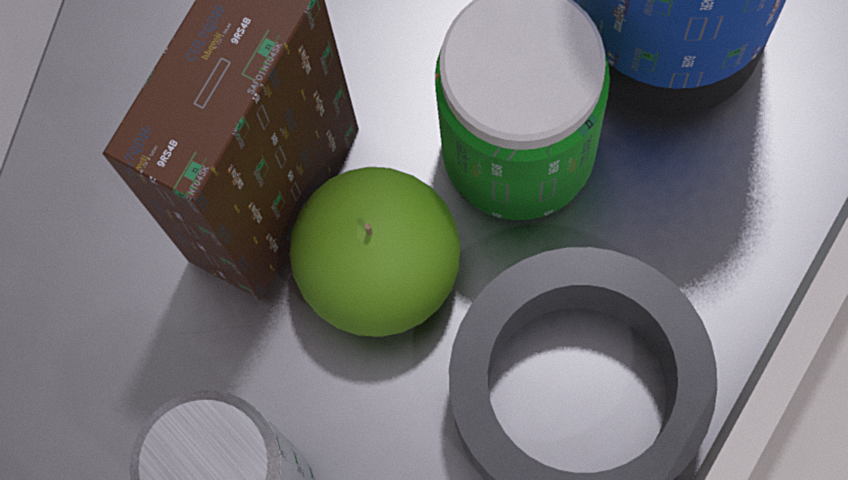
Which is nearest the camera out of the jar near (x=520, y=104) and the spot at pixel (x=221, y=382)?
Answer:
Of the jar near (x=520, y=104) and the spot at pixel (x=221, y=382), the lower depth value goes to the jar near (x=520, y=104).
Estimate depth: the box near (x=238, y=132).
Answer:
From the viewpoint of this photo, the box near (x=238, y=132) is 0.580 metres away.
How far apart are the box near (x=238, y=132) and the jar near (x=520, y=104) in real space, point to point?
Answer:
The real-world distance between the box near (x=238, y=132) and the jar near (x=520, y=104) is approximately 0.112 metres.
